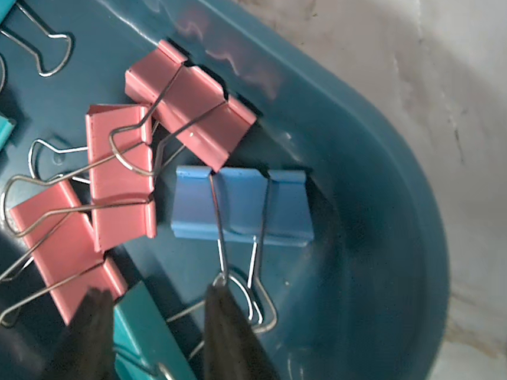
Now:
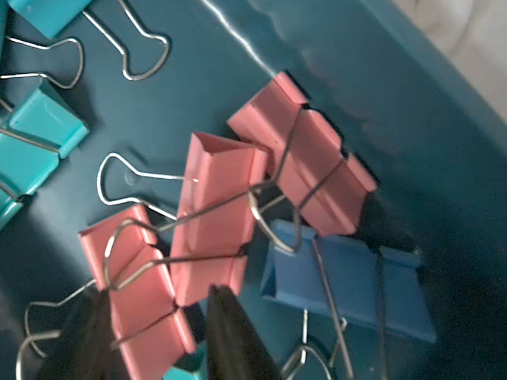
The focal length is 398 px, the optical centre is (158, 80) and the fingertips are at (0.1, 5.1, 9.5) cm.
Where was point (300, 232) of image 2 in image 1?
[200, 173]
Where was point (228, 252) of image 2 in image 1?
[136, 200]
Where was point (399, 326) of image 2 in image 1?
[282, 230]
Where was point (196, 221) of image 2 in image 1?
[93, 174]
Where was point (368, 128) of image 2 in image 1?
[239, 72]
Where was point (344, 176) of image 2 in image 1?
[227, 114]
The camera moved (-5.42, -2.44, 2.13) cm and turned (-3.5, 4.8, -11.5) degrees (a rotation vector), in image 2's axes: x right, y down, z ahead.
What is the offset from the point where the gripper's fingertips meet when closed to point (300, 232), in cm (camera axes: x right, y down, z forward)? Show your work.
Match in image 1: (200, 173)
Lens distortion: small
With the camera's turn undone = (200, 173) rotated by (3.5, -4.8, 11.5) degrees = (150, 151)
Parallax in x = 150 - 300 = -150 px
Pixels from centre = 150 - 158 = -8 px
Depth = (focal length * move right - pixels from centre * move ahead) / parallax = (398 * (-5.42) - (-8) * 2.13) / (-150) = (-2157.16 - (-17.04)) / (-150) = -2140.12 / (-150) = 14.3 cm
Right of the camera ≈ 5.1 cm
Down from the camera ≈ 5.1 cm
Offset = (right, down, depth) - fingertips = (5.1, 5.1, 14.3) - (0.1, 5.1, 9.5) = (5.0, 0.0, 4.8) cm
Between the fingers? no
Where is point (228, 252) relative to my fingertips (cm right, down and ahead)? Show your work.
Match in image 1: (136, 200)
Lens distortion: small
With the camera's turn undone = (136, 200) rotated by (3.5, -4.8, 11.5) degrees = (82, 165)
Parallax in x = 82 - 228 = -146 px
Pixels from centre = 82 - 158 = -76 px
Depth = (focal length * move right - pixels from centre * move ahead) / parallax = (398 * (-5.42) - (-76) * 2.13) / (-146) = (-2157.16 - (-161.88)) / (-146) = -1995.28 / (-146) = 13.7 cm
Right of the camera ≈ 2.4 cm
Down from the camera ≈ 5.5 cm
Offset = (right, down, depth) - fingertips = (2.4, 5.5, 13.7) - (0.1, 5.1, 9.5) = (2.3, 0.4, 4.2) cm
Between the fingers? no
